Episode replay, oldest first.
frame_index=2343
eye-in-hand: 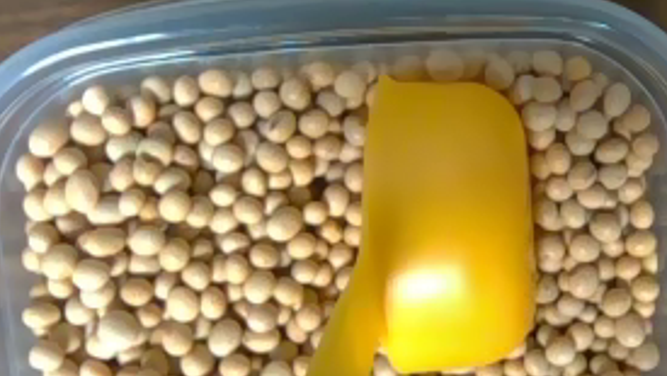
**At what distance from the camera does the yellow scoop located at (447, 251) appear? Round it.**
15 cm

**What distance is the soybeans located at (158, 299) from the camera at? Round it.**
17 cm

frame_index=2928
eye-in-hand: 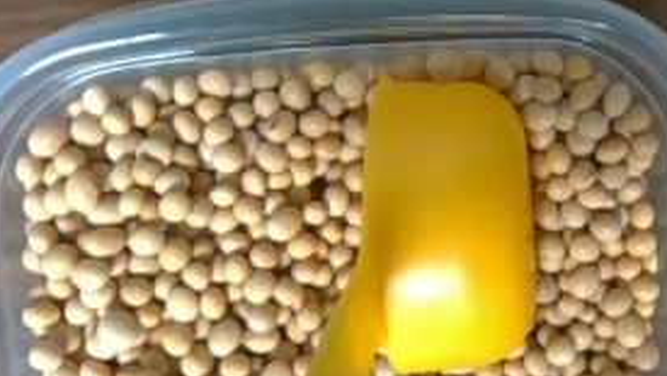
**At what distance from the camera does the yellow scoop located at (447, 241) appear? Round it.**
15 cm

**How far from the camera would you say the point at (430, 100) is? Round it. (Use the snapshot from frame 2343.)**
16 cm

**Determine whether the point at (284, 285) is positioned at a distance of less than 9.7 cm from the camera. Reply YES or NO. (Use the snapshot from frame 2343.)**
NO

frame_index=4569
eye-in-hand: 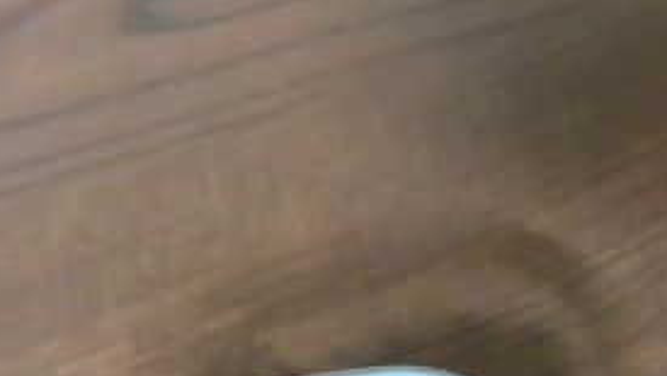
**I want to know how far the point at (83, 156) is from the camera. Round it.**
34 cm

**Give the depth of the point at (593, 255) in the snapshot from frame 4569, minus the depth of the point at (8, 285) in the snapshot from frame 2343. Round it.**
9 cm

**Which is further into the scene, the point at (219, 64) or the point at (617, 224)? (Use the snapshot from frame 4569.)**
the point at (219, 64)

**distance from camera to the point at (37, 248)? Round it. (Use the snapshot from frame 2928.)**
17 cm

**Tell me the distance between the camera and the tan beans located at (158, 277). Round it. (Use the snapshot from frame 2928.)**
17 cm

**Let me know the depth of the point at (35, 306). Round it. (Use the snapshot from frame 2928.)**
17 cm

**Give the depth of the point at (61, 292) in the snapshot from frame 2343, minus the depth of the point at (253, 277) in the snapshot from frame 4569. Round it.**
-13 cm

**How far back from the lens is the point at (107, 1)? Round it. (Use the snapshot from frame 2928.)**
22 cm

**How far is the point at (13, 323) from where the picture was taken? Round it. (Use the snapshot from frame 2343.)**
17 cm

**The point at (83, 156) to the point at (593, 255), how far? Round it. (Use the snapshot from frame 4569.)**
21 cm

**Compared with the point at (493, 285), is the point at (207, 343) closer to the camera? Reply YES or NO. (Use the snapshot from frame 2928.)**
NO

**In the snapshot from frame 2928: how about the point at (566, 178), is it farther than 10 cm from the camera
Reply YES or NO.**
YES

